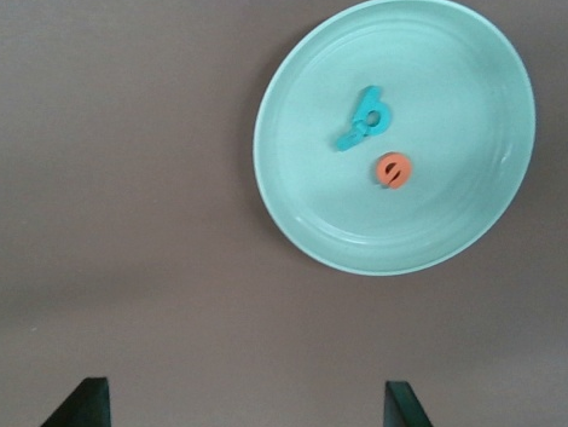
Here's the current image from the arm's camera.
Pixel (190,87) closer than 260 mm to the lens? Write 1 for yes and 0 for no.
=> 0
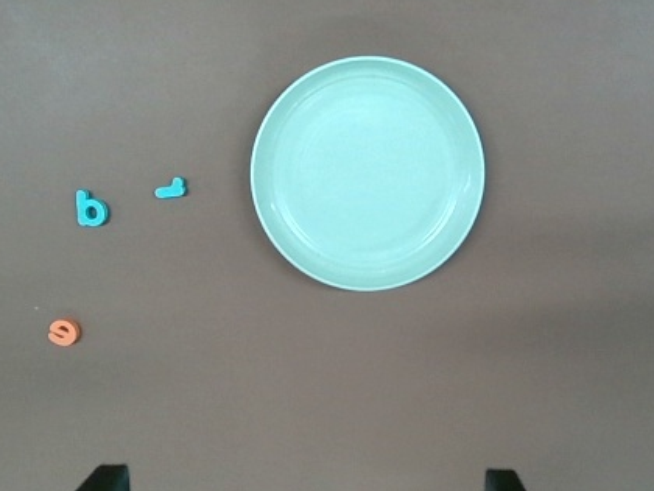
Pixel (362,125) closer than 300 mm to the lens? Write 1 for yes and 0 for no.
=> 0
